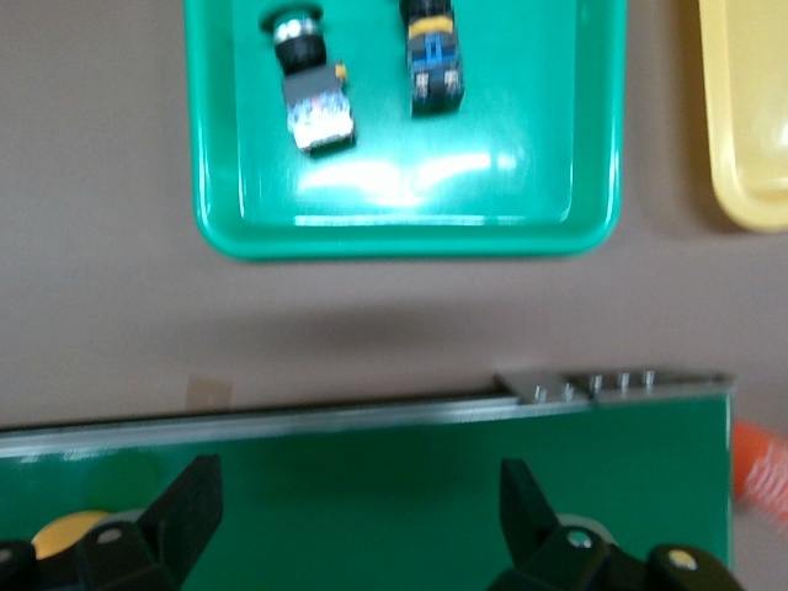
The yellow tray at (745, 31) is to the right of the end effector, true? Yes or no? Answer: Yes
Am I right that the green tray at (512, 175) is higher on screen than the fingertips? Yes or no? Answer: Yes
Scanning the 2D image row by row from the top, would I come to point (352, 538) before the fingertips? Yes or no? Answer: No
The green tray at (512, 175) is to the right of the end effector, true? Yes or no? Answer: Yes
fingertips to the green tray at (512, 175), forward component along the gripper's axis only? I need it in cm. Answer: About 15.3 cm
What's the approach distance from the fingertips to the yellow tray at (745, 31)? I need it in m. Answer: About 0.152 m
